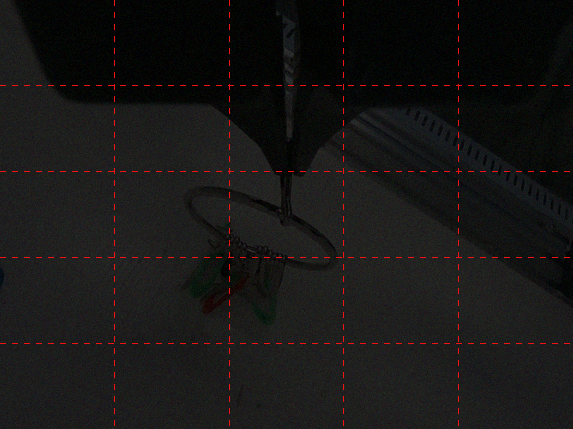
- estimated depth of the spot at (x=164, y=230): 29.0 centimeters
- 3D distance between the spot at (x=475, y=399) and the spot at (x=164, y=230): 31.6 centimeters
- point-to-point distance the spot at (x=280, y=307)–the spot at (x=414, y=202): 18.2 centimeters
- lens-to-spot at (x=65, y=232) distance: 27.1 centimeters
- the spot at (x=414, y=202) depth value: 36.6 centimeters
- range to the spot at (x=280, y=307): 29.5 centimeters
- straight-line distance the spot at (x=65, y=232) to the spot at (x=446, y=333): 34.3 centimeters
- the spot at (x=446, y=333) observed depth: 32.6 centimeters
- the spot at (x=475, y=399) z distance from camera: 31.3 centimeters
